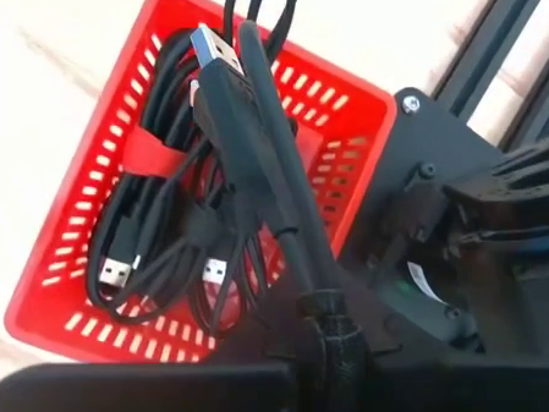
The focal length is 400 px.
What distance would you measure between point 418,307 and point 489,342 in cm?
11.6

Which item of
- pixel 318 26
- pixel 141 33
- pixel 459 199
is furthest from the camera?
pixel 318 26

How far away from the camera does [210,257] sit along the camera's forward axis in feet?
0.608

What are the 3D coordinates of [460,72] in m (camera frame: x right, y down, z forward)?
(0.105, -0.075, 0.224)

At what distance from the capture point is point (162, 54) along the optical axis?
162 millimetres

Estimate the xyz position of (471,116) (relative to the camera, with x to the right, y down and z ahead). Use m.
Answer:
(0.121, -0.055, 0.243)

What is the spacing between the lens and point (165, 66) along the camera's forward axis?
0.162m

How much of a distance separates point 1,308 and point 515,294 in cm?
23.0

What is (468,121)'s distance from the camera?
243mm

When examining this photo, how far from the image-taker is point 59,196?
0.504 ft

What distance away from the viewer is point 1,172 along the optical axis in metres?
0.202

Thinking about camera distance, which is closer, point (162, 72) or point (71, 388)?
point (71, 388)

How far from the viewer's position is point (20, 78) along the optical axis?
20.2cm

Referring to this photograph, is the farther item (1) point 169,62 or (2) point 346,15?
(2) point 346,15

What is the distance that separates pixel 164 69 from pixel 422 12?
164 millimetres

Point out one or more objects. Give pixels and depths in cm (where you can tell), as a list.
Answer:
- red basket [106,319]: 17.8 cm
- metal connector [206,44]

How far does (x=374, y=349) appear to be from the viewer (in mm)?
63

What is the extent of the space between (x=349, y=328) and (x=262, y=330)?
0.051 ft
